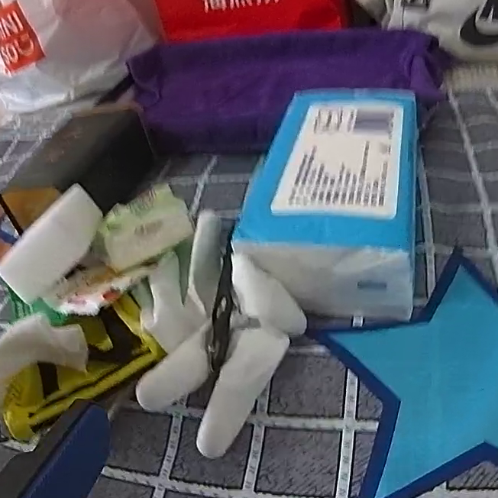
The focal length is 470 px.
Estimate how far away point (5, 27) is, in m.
0.430
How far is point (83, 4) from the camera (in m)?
0.450
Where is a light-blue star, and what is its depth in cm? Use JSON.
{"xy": [451, 375], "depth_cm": 22.1}
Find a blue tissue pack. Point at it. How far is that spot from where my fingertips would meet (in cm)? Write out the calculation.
Where the fingertips would meet: pixel (314, 399), depth ≈ 12.9 cm
Blue tissue pack: pixel (328, 213), depth ≈ 23.4 cm
Ahead = object depth − fingertip depth = 23.4 − 12.9 = 10.5 cm
Right of the fingertips ≈ 0.8 cm
Down from the fingertips ≈ -6.4 cm
Distance = √(ahead² + right² + down²) = √(10.5² + 0.8² + (-6.4)²) = 12.3 cm
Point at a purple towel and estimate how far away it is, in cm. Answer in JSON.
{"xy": [218, 95], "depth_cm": 47.3}
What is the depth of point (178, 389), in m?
0.209
